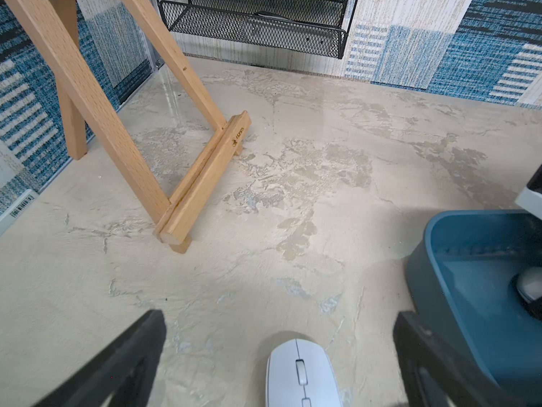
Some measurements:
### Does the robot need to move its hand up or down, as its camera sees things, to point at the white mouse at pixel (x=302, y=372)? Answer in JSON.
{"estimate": "down"}

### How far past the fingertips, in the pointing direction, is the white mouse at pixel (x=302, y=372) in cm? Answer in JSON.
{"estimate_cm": 4.3}

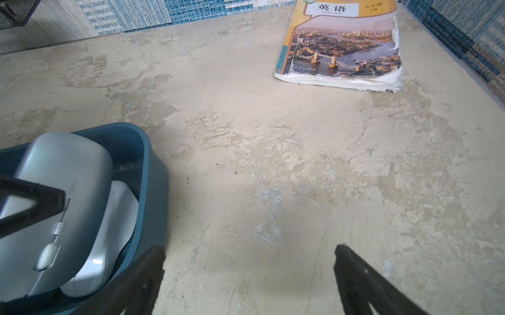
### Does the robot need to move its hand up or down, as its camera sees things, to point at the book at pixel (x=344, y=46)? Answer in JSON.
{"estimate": "up"}

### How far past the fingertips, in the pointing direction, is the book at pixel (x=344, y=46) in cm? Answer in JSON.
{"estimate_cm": 28.9}

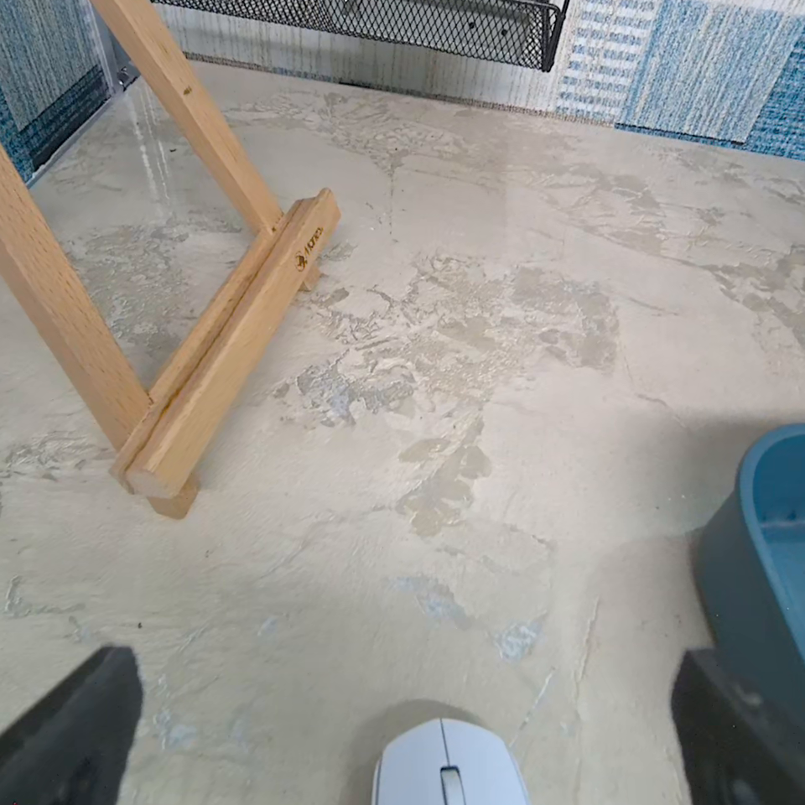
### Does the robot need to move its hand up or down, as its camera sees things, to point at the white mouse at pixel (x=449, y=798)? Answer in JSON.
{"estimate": "down"}

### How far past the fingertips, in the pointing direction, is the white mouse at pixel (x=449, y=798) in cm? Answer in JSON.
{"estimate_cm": 4.2}

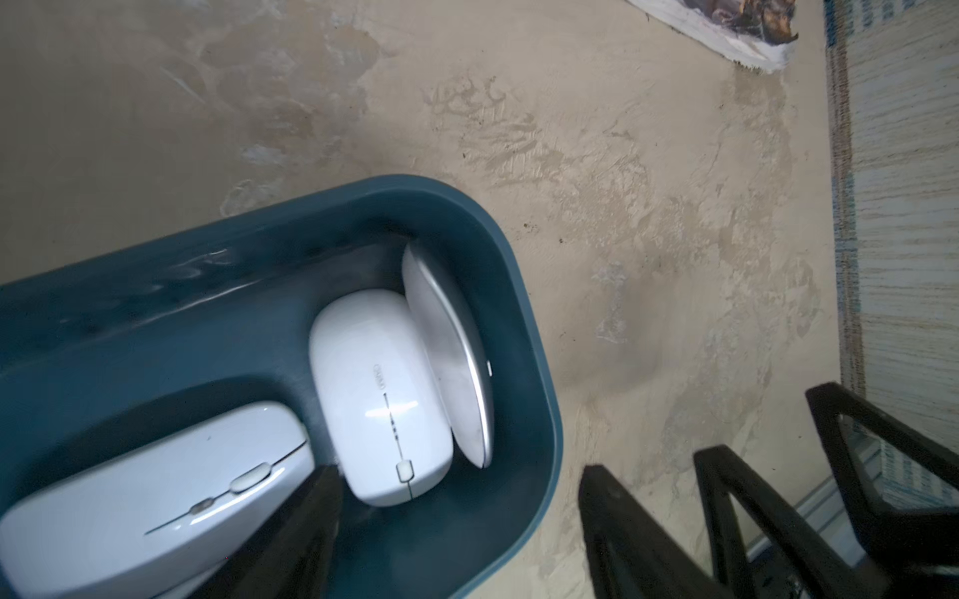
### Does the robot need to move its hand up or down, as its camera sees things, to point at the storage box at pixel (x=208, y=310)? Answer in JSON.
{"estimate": "up"}

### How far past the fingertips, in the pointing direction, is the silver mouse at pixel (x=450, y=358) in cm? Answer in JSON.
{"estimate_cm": 5.7}

